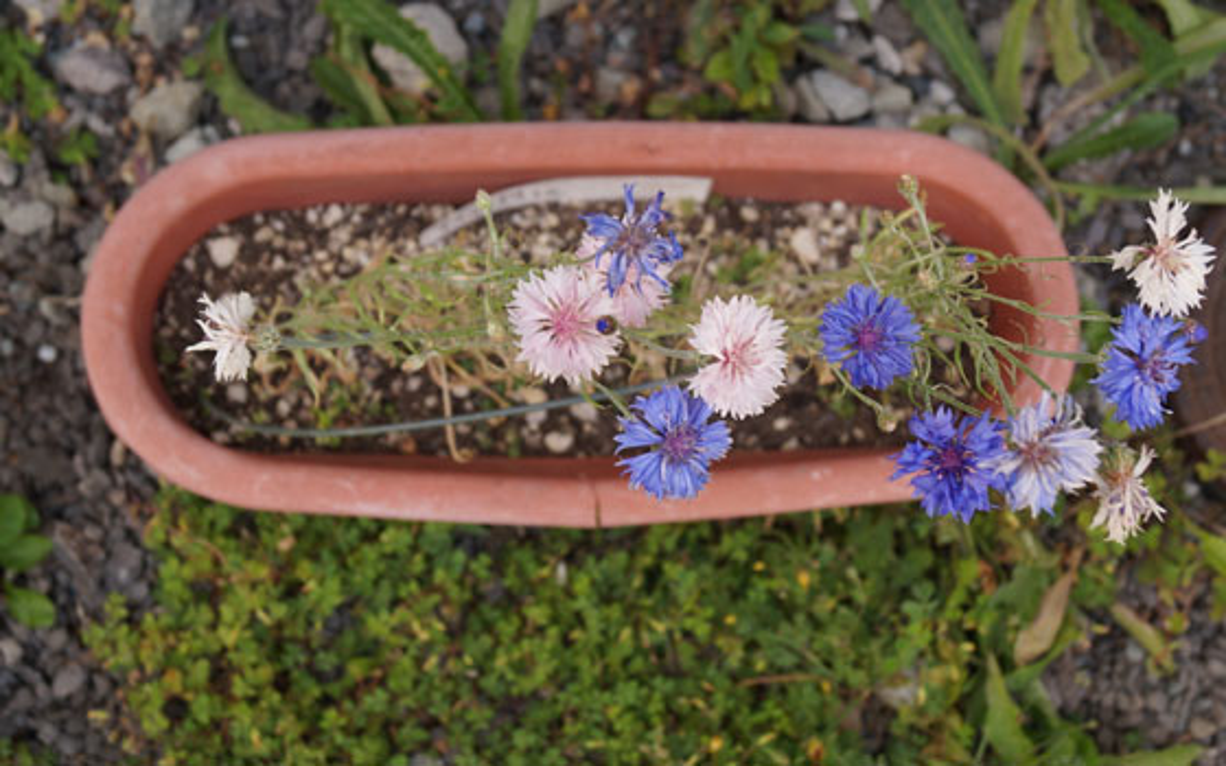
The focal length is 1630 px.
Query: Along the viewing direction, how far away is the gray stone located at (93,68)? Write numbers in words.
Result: thirty-three inches
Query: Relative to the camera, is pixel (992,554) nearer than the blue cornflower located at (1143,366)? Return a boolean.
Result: false
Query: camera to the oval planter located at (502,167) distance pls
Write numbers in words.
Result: twenty-eight inches
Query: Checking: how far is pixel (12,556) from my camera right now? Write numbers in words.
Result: thirty-two inches
